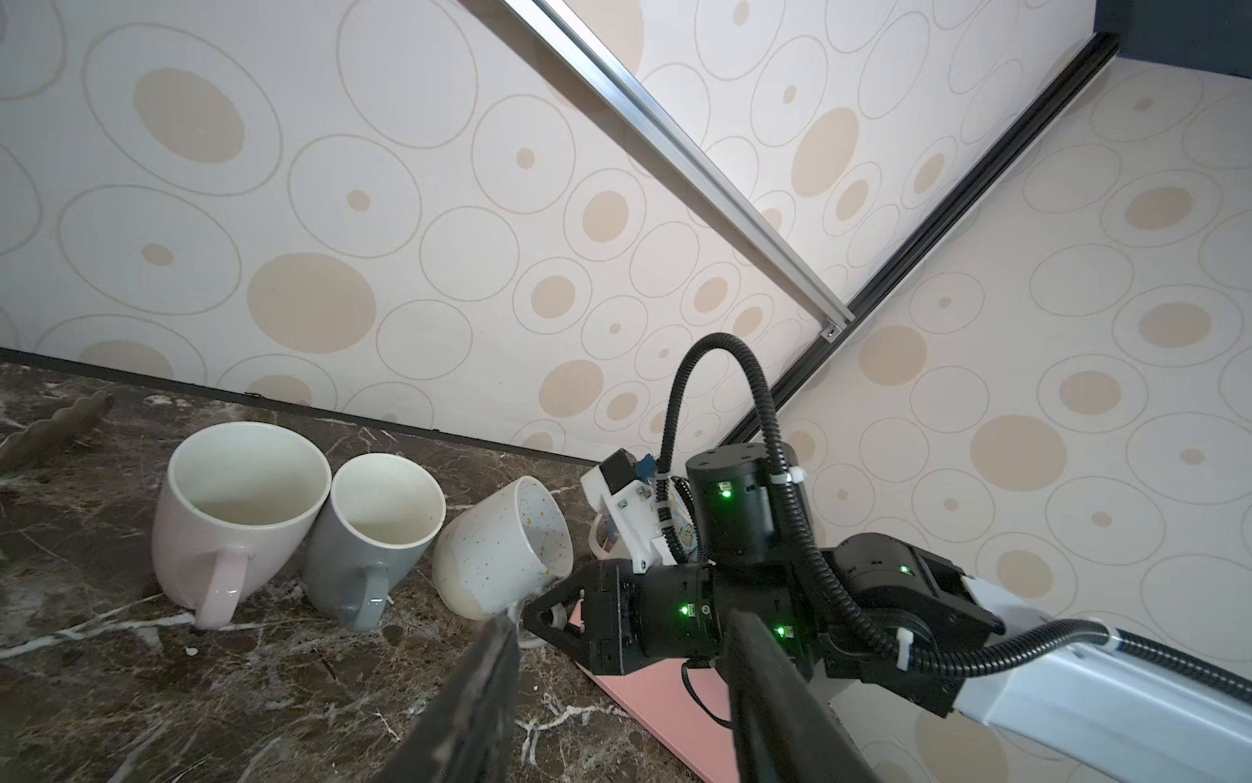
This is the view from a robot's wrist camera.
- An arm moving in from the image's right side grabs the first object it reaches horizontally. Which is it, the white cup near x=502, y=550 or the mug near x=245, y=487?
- The white cup.
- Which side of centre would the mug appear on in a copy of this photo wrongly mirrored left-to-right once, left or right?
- Right.
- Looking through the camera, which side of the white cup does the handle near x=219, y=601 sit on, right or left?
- Left.
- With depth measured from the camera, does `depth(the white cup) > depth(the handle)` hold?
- Yes.
